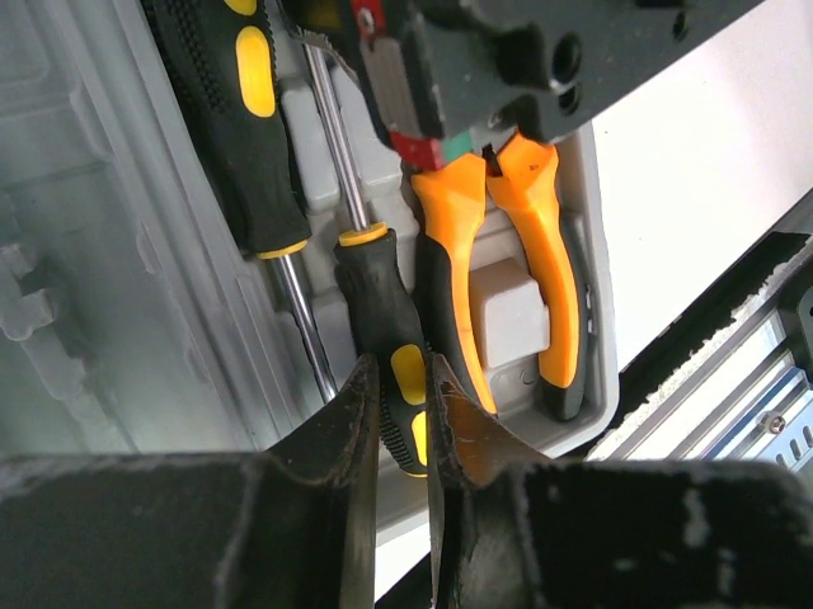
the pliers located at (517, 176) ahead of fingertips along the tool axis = 43mm
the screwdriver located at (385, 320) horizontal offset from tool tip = left: 5mm
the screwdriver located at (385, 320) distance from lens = 139mm
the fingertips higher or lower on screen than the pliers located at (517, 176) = lower
